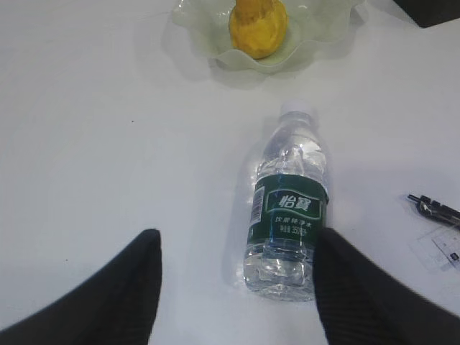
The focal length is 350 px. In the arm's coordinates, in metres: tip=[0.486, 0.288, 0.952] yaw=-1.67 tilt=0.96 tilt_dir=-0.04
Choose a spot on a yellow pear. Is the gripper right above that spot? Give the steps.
Yellow pear: at (259, 26)
Spot straight below the gripper: (256, 334)
Error right in the image ≈ 0.016 m
Error up in the image ≈ 0.298 m
Image right, in the arm's axes = (cos(yaw), sin(yaw)) = (cos(-1.67), sin(-1.67)) = (-0.099, -0.995)
Image up, in the arm's axes = (-sin(yaw), cos(yaw)) = (0.995, -0.099)
Move = error right * image right + error up * image up = 0.016 * (-0.099, -0.995) + 0.298 * (0.995, -0.099) = (0.295, -0.045) m
New position = tip + move = (0.486, 0.288) + (0.295, -0.045) = (0.781, 0.243) m
Distance to move = sqrt(0.295^2 + (-0.045)^2) = 0.298 m
Lined up (within 0.02 m)? 0.298 >= 0.02, so no
